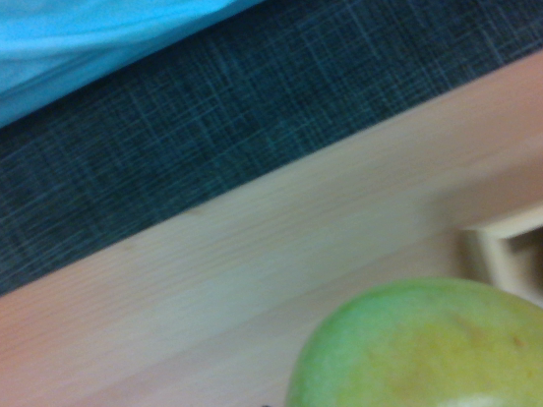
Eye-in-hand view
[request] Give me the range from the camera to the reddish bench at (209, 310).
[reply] ~31.5 cm
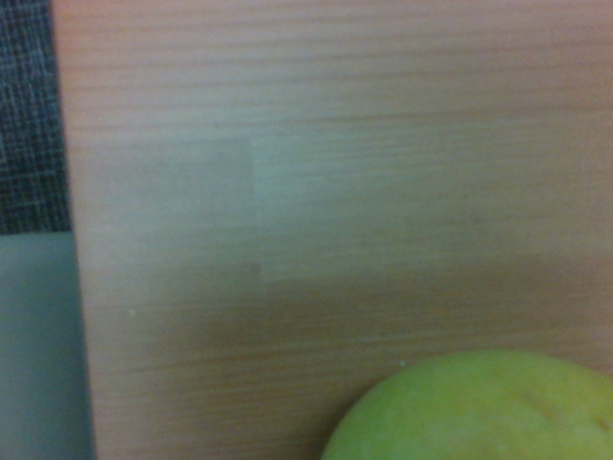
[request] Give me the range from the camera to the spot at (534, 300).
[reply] ~15.8 cm
